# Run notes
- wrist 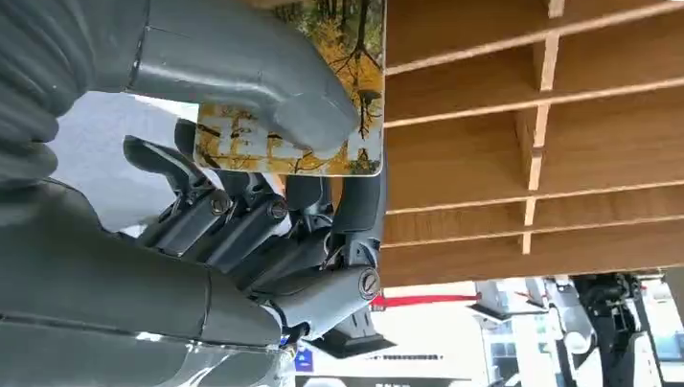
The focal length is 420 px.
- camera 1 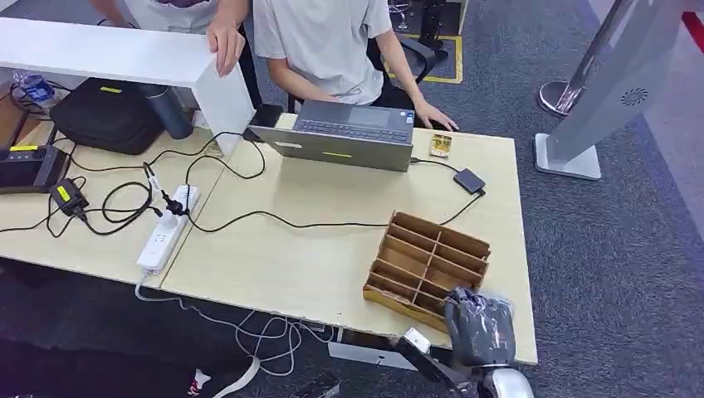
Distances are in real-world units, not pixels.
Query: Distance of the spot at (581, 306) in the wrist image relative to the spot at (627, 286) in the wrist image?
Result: approx 1.0ft
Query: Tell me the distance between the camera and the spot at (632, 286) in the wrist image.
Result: That's 6.0ft.
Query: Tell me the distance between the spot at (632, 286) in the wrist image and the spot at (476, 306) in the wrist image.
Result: It comes to 5.1ft.
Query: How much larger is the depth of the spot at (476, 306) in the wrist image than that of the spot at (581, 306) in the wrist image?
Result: That's about 5.3ft.
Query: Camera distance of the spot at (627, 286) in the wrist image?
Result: 6.0ft from the camera.
